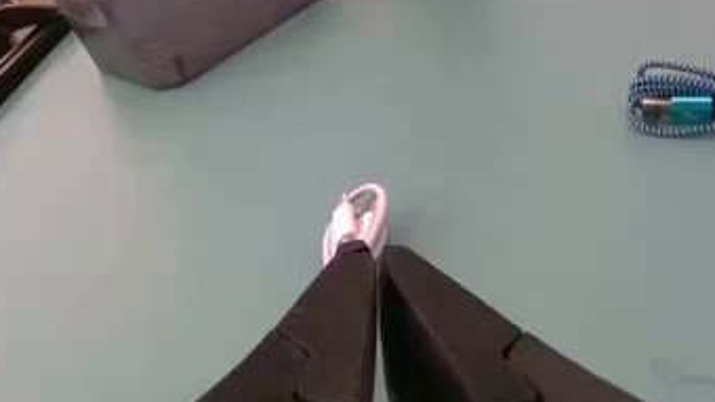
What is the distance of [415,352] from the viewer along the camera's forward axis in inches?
3.25

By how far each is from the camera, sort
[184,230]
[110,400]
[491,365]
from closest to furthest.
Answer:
[491,365], [110,400], [184,230]

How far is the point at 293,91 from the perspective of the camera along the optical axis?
1.577 ft

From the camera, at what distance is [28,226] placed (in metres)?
0.43

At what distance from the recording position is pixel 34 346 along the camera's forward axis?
341 mm

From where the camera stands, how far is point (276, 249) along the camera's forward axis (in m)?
0.35

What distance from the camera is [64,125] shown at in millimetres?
526

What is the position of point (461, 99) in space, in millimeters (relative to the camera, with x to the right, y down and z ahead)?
(64, -63, 425)

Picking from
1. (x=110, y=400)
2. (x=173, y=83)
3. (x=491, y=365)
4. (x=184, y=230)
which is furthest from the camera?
(x=173, y=83)

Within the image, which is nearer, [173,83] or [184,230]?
[184,230]

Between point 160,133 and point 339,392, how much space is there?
44.5 centimetres

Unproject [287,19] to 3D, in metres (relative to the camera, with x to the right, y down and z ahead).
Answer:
(-0.062, -0.157, 0.581)

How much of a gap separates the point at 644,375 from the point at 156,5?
0.41 meters

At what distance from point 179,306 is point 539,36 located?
29.5 cm

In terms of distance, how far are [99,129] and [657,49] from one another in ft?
1.28

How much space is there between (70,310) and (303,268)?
0.13m

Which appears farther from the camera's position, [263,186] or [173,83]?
[173,83]

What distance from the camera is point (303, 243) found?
1.164 ft

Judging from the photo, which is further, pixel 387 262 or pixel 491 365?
pixel 387 262

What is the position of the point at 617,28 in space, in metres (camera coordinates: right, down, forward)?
(0.170, -0.113, 0.449)

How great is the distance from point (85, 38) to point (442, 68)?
1.005 feet

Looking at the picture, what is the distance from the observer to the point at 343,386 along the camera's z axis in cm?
6.3

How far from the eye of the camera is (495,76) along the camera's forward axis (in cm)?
43.8
